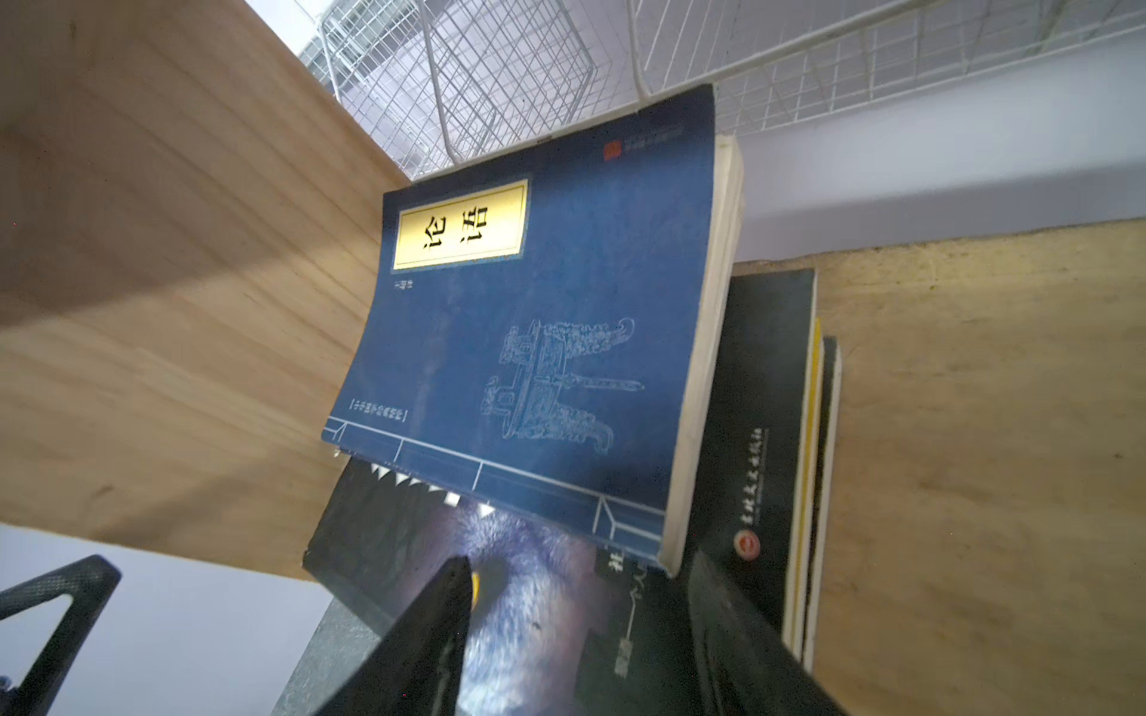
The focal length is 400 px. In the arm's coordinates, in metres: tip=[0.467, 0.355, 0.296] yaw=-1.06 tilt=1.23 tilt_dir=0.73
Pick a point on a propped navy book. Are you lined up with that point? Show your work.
Propped navy book: pixel (527, 386)
Where the gripper would land if lowered vertically: (623, 594)
Error right in the picture: about -0.018 m
Error up in the picture: about 0.057 m
Picture right, in the arm's axes = (cos(yaw), sin(yaw)) = (cos(-1.06), sin(-1.06)) = (0.489, -0.872)
Picture up, in the arm's axes = (-sin(yaw), cos(yaw)) = (0.872, 0.489)
Move = error right * picture right + error up * picture up = -0.018 * (0.489, -0.872) + 0.057 * (0.872, 0.489) = (0.041, 0.044) m
New position = tip + move = (0.467, 0.355) + (0.041, 0.044) = (0.508, 0.399) m
Length of the move = sqrt(0.041^2 + 0.044^2) = 0.060 m
Lined up (within 0.02 m)? 0.060 >= 0.02, so no
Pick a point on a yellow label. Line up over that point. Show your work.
Yellow label: pixel (471, 227)
Where the gripper would land if lowered vertically: (623, 594)
Error right in the picture: about -0.041 m
Error up in the picture: about 0.134 m
Picture right, in the arm's axes = (cos(yaw), sin(yaw)) = (cos(-1.06), sin(-1.06)) = (0.489, -0.872)
Picture up, in the arm's axes = (-sin(yaw), cos(yaw)) = (0.872, 0.489)
Move = error right * picture right + error up * picture up = -0.041 * (0.489, -0.872) + 0.134 * (0.872, 0.489) = (0.097, 0.101) m
New position = tip + move = (0.467, 0.355) + (0.097, 0.101) = (0.564, 0.456) m
Length of the move = sqrt(0.097^2 + 0.101^2) = 0.140 m
Lined up already (within 0.02 m)? 0.140 >= 0.02, so no
